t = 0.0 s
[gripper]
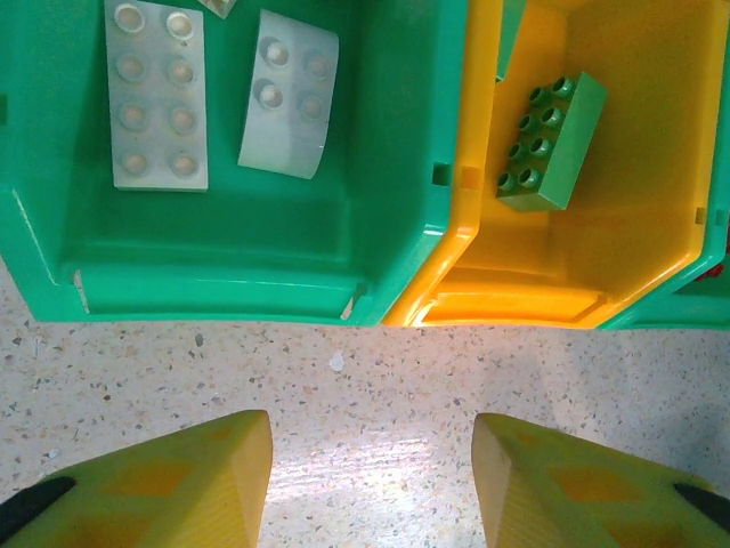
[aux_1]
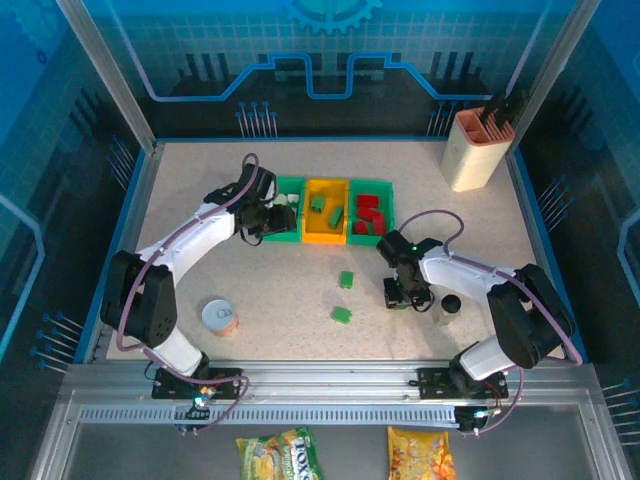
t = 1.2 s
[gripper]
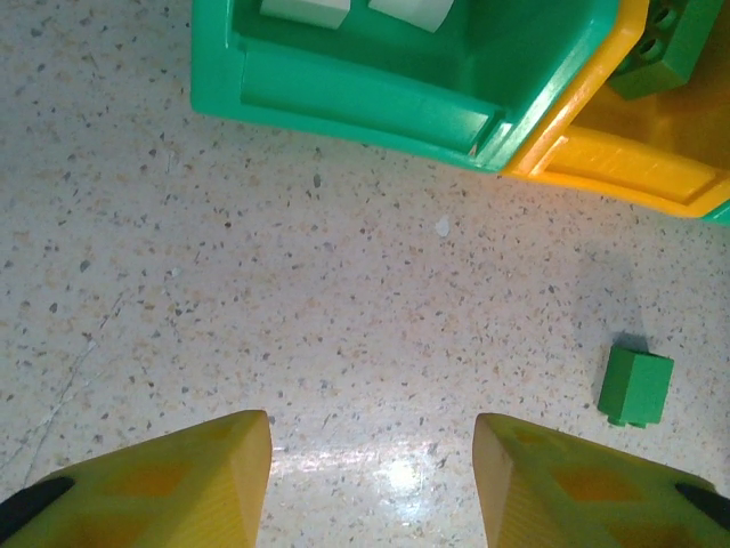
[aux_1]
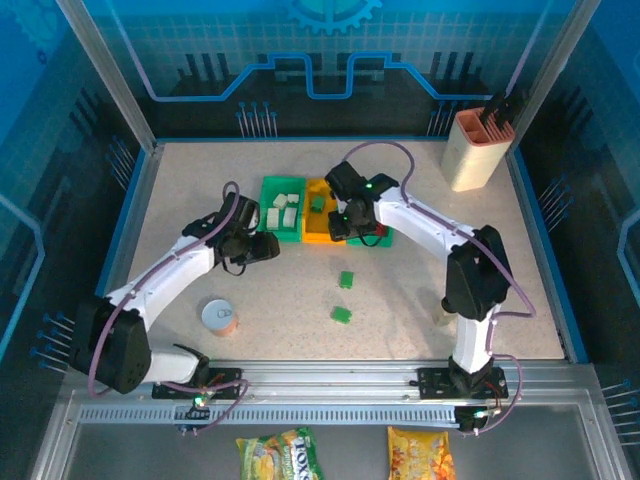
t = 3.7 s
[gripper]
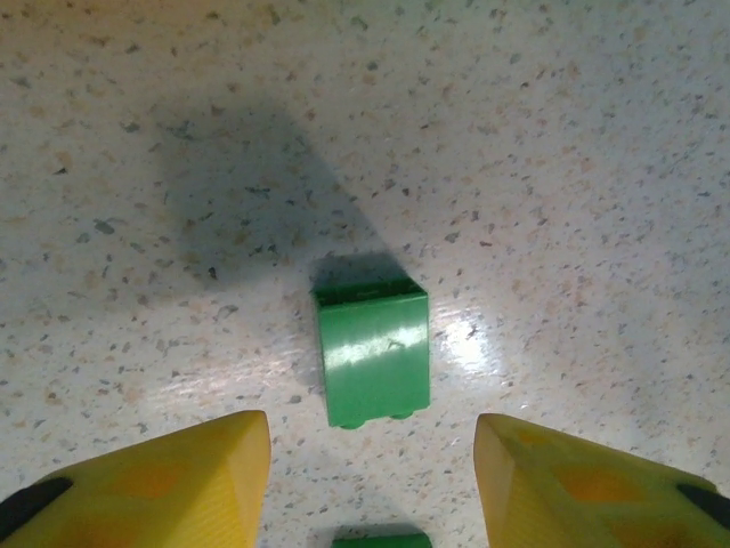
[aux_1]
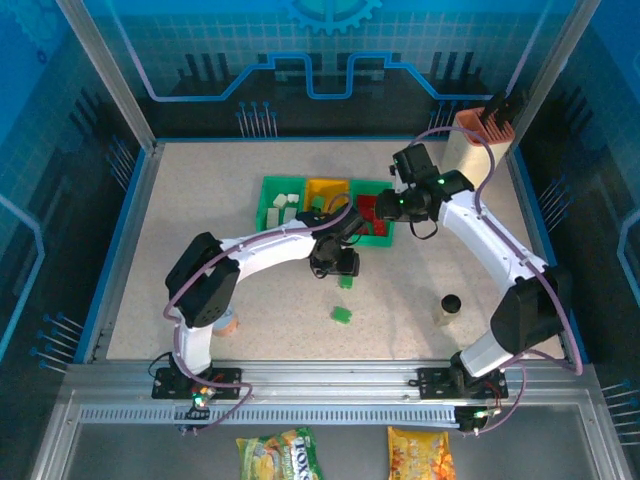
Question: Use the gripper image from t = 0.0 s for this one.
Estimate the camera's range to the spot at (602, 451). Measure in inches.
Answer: roughly 2.8 inches

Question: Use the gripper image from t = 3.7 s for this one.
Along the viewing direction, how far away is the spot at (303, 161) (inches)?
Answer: roughly 4.8 inches

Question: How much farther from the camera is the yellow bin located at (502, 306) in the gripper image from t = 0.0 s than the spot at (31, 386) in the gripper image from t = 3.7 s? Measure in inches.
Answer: 2.9 inches

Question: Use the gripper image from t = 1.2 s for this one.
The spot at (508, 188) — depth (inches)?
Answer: roughly 8.7 inches

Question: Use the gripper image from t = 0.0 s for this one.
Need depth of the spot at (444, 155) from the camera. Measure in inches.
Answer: roughly 5.3 inches

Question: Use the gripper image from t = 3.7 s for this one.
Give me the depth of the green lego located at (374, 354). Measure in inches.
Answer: roughly 5.0 inches

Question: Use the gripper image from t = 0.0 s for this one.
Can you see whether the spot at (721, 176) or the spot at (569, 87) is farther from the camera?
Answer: the spot at (569, 87)

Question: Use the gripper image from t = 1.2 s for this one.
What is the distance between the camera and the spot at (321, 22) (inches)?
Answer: roughly 6.8 inches

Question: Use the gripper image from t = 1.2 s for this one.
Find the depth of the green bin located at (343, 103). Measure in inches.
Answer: roughly 6.0 inches

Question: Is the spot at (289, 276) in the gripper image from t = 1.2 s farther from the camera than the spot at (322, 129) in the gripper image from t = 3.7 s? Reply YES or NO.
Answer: YES

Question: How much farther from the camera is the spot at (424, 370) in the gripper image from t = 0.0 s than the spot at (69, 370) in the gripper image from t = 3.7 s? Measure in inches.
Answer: 4.3 inches

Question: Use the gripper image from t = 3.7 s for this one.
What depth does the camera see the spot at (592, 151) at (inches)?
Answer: roughly 5.6 inches

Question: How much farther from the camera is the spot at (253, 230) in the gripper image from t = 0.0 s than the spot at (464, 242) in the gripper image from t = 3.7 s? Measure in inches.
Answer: 2.0 inches

